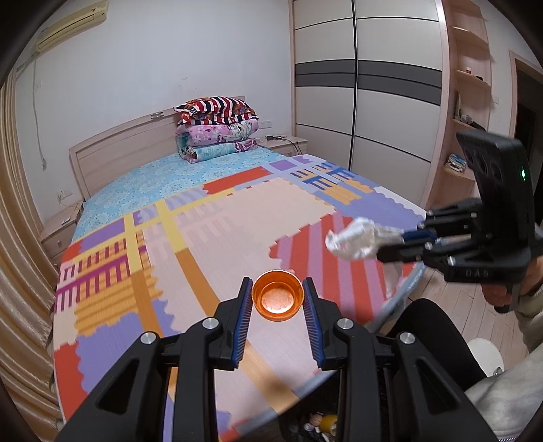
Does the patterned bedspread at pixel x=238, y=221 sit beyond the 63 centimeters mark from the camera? No.
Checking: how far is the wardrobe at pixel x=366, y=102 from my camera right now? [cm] 149.5 centimeters.
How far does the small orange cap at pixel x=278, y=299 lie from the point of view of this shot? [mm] 116 millimeters.
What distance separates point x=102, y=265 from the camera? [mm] 284 millimeters.
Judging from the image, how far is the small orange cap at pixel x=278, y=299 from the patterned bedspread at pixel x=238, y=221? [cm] 28.0 centimeters.
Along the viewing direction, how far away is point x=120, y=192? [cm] 119.5 centimeters.
